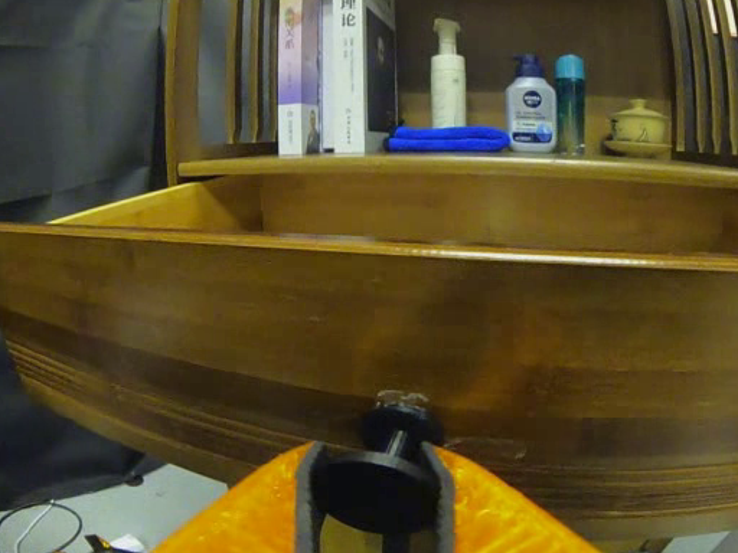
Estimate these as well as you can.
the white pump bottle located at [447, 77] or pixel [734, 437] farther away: the white pump bottle located at [447, 77]
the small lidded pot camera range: 0.481 m
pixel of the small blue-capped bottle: [531, 107]
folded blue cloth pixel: [447, 140]
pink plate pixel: not in view
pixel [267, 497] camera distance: 0.104 m
